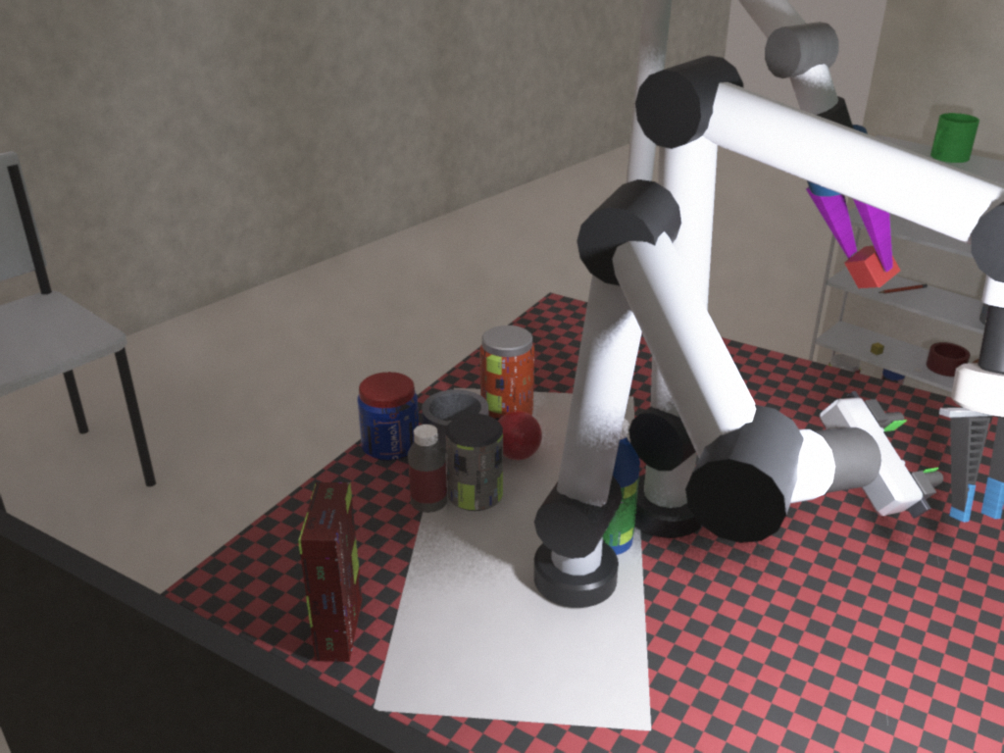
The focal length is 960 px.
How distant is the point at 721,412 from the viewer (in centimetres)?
75.2

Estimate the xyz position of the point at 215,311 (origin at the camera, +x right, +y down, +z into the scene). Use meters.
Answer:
(-1.059, -0.241, 3.540)

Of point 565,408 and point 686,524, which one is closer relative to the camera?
point 686,524

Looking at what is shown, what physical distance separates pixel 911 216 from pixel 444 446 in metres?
0.699

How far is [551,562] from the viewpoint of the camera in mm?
1124

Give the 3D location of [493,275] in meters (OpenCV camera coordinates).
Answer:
(-0.033, -0.403, 3.812)

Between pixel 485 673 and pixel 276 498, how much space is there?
1672mm

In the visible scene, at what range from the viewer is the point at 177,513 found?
2.537m

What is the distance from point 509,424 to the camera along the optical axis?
132.2 cm

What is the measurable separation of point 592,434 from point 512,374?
15.47 inches

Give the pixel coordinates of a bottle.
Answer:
[427, 471]

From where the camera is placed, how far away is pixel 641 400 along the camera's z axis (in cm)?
149.3

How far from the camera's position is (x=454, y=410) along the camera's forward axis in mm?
1435

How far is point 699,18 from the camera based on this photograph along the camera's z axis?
5.352 meters

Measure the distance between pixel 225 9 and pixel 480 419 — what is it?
252.1cm

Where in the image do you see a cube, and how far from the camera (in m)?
(869, 269), 1.177 m

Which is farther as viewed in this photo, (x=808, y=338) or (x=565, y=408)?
(x=808, y=338)

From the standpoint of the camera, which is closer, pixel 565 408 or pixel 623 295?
pixel 623 295

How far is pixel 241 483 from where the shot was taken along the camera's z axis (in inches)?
104.18
